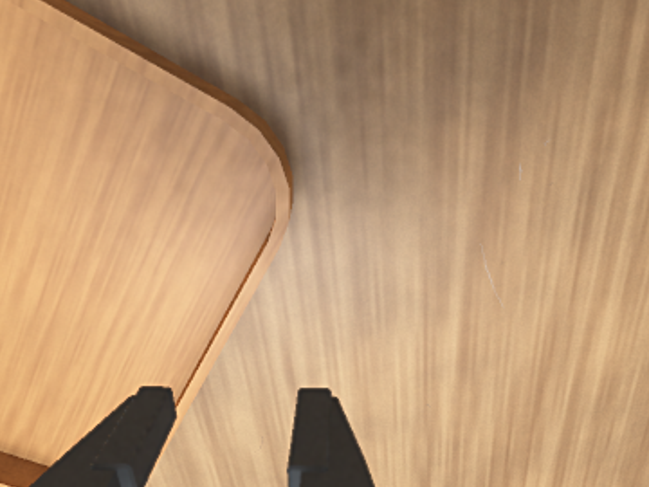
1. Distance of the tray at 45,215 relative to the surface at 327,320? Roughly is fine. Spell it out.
One hundred one millimetres
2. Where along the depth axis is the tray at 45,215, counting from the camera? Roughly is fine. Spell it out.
One hundred fifty millimetres
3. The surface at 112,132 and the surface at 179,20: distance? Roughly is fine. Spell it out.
Thirty-eight millimetres
